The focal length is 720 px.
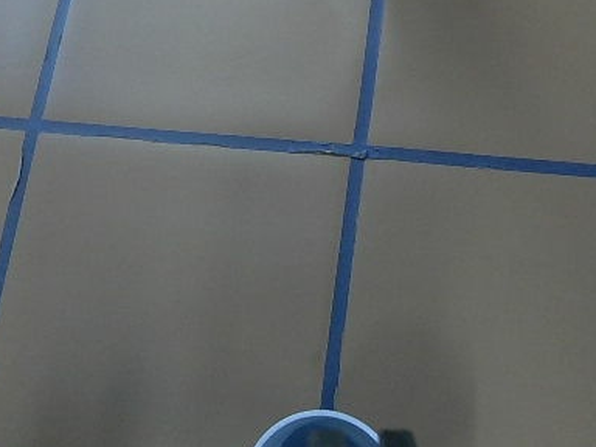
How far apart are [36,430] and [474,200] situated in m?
0.330

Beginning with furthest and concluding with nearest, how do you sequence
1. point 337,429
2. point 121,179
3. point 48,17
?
1. point 48,17
2. point 121,179
3. point 337,429

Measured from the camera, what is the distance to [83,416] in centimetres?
47.8

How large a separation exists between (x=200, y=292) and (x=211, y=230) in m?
0.044

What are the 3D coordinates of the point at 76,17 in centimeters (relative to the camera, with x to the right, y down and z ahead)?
(-17.2, -16.0, 56.0)

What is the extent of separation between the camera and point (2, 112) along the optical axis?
21.43 inches

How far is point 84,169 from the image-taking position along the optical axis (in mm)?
525

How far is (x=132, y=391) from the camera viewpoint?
0.479 m

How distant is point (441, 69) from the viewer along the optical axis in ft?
1.694

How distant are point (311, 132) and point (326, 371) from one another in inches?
6.63

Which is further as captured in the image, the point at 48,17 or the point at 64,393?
the point at 48,17

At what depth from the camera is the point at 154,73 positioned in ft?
1.771

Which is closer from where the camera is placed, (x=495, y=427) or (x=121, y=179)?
(x=495, y=427)

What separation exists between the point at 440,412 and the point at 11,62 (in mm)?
407

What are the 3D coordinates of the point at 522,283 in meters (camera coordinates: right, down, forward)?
(0.148, 0.039, 0.470)

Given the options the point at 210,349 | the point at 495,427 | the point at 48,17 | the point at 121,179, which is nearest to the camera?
the point at 495,427

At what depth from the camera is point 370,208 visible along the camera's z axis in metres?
0.494

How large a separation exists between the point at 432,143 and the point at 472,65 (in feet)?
0.220

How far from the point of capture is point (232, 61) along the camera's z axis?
0.536 meters

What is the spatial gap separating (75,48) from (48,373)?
0.800ft

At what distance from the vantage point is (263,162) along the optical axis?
0.512m

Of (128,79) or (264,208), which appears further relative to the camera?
(128,79)

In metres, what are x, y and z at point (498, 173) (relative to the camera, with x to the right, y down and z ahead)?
(0.139, -0.035, 0.491)
